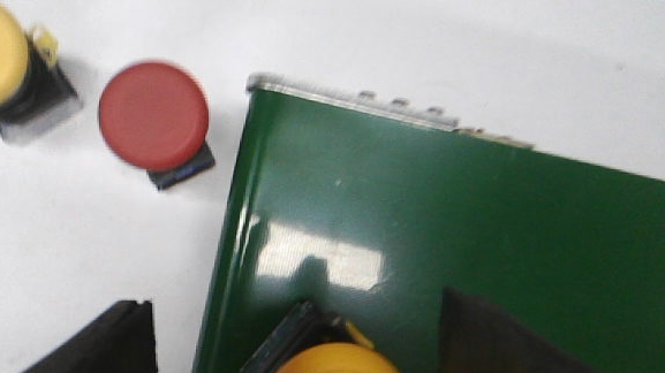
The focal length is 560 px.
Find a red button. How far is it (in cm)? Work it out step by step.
Pixel: (153, 114)
Endpoints: (98, 116), (208, 116)
Apparent span = 208 - 98 = 110 px
Physical span ≈ 3.7 cm
Depth = focal length × physical span / apparent span = 560 × 3.7 / 110 = 18.8 cm
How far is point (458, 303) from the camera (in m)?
0.12
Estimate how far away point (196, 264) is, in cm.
27.1
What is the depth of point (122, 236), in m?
0.27
